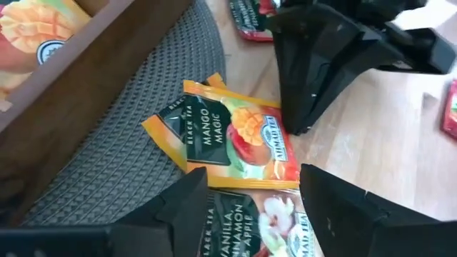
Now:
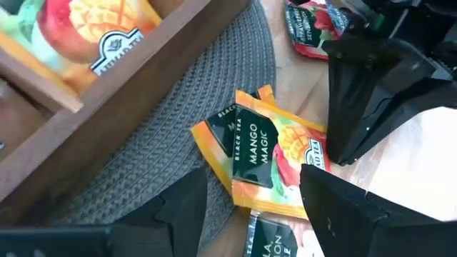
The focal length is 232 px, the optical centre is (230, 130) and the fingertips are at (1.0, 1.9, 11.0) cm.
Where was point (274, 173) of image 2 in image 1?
[230, 150]
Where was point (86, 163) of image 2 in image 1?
[37, 164]
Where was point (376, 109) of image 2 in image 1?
[318, 75]
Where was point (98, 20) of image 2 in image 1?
[32, 32]
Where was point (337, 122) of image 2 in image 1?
[287, 95]
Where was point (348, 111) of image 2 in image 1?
[294, 81]
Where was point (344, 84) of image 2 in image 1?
[288, 57]
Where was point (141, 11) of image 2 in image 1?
[76, 19]
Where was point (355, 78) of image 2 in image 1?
[298, 49]
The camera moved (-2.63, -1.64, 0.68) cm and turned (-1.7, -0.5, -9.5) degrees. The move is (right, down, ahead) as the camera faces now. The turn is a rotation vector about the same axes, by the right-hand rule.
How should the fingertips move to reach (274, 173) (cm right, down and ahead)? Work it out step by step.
Match in image 1: (230, 150)
Lens distortion: small
Without the rotation = (230, 150) rotated by (1.7, 0.5, 9.5) degrees = (229, 143)
Disparity in x = 229 − 274 = -45 px
Pixels from centre = 229 − 230 = -1 px
Depth = (focal length × move right − pixels from centre × move ahead) / disparity = (232 × (-2.63) − (-1) × 0.68) / (-45) = (-610.16 − (-0.68)) / (-45) = -609.48 / (-45) = 13.5 cm
Right of the camera = (x − centre x) × depth / focal length = (274 − 230) × 13.5 / 232 = 2.6 cm
Down from the camera = (y − centre y) × depth / focal length = (173 − 130) × 13.5 / 232 = 2.5 cm
Offset = (right, down, depth) − fingertips = (2.6, 2.5, 13.5) − (1.0, 1.9, 11.0) = (1.6, 0.6, 2.5) cm
Between the fingers? no
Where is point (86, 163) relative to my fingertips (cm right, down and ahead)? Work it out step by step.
Match in image 1: (37, 164)
Lens distortion: small
Without the rotation = (37, 164) rotated by (1.7, 0.5, 9.5) degrees = (38, 125)
Disparity in x = 38 − 86 = -48 px
Pixels from centre = 38 − 230 = -192 px
Depth = (focal length × move right − pixels from centre × move ahead) / disparity = (232 × (-2.63) − (-192) × 0.68) / (-48) = (-610.16 − (-130.56)) / (-48) = -479.6 / (-48) = 10.0 cm
Right of the camera = (x − centre x) × depth / focal length = (86 − 230) × 10.0 / 232 = -6.2 cm
Down from the camera = (y − centre y) × depth / focal length = (163 − 130) × 10.0 / 232 = 1.4 cm
Offset = (right, down, depth) − fingertips = (-6.2, 1.4, 10.0) − (1.0, 1.9, 11.0) = (-7.2, -0.5, -1.0) cm
Between the fingers? no
